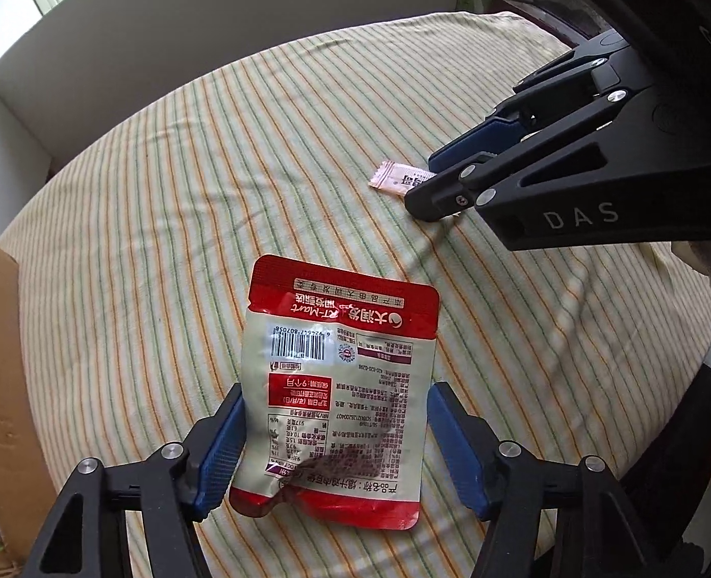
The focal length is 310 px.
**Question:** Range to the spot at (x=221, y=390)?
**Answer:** Approximately 11.8 centimetres.

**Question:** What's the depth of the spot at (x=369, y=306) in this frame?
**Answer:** Approximately 12.1 centimetres.

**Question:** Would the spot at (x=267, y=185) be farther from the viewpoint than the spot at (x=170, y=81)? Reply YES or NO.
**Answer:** NO.

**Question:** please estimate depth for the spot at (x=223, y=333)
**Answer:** Approximately 12.8 centimetres.

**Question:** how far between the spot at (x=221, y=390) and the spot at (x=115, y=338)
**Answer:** Approximately 7.3 centimetres.

